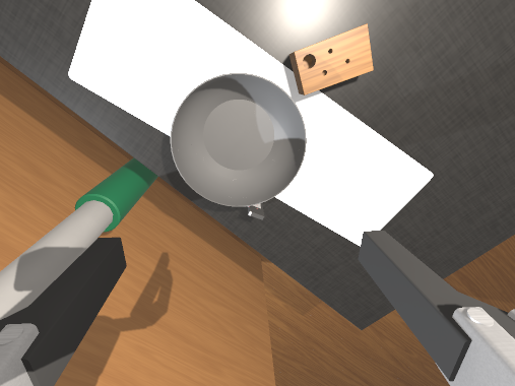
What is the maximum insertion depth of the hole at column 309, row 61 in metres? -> 0.023 metres.
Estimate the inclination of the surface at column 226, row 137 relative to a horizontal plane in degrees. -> 0°.
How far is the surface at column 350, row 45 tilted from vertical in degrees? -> 90°.
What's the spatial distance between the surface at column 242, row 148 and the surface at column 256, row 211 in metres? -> 0.122 metres.
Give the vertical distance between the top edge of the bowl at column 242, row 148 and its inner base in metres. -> 0.074 metres.
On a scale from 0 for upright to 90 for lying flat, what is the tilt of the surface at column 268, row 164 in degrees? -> 51°.
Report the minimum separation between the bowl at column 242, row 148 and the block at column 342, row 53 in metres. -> 0.028 metres.
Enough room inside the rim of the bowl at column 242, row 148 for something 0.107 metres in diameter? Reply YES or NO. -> YES.
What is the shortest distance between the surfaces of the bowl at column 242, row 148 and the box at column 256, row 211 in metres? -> 0.024 metres.
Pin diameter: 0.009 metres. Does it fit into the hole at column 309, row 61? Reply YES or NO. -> YES.
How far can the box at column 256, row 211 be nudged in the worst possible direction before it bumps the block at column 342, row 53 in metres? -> 0.219 metres.
